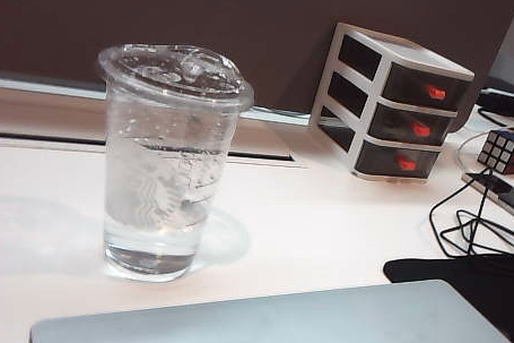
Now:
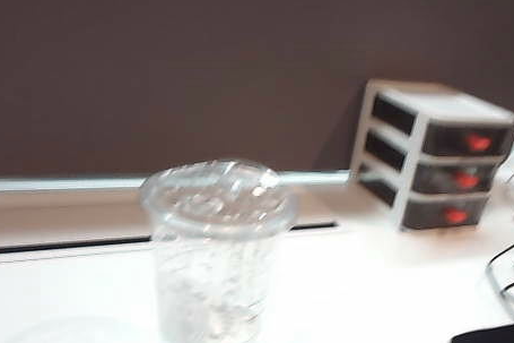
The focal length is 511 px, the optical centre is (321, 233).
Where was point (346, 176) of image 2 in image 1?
[307, 120]
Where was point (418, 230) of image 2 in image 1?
[370, 175]
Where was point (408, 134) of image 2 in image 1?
[371, 79]
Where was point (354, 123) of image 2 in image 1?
[320, 68]
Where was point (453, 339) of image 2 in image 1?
[387, 263]
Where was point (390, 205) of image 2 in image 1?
[346, 150]
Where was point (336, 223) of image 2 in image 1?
[292, 158]
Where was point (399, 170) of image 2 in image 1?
[358, 114]
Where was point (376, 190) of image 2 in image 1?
[335, 136]
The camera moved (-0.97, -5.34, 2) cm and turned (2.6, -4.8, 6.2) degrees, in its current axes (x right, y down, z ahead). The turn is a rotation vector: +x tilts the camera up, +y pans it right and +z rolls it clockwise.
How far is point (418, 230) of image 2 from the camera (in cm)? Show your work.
Same point in image 1: (370, 175)
Lens distortion: small
Without the rotation = (370, 175) rotated by (-2.6, 4.8, -6.2) degrees = (408, 191)
Disparity in y = 191 - 230 = -39 px
Pixels from centre = 191 - 233 = -42 px
Depth = (focal length * move down - pixels from centre * move ahead) / disparity = (511 * (-5.34) - (-42) * 2) / (-39) = (-2728.74 - (-84)) / (-39) = -2644.74 / (-39) = 67.8 cm
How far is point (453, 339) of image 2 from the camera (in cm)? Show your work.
Same point in image 1: (387, 263)
Lens distortion: small
Without the rotation = (387, 263) rotated by (-2.6, 4.8, -6.2) degrees = (436, 277)
Disparity in y = 277 - 339 = -62 px
Pixels from centre = 277 - 233 = 44 px
Depth = (focal length * move down - pixels from centre * move ahead) / disparity = (511 * (-5.34) - 44 * 2) / (-62) = (-2728.74 - 88) / (-62) = -2816.74 / (-62) = 45.4 cm
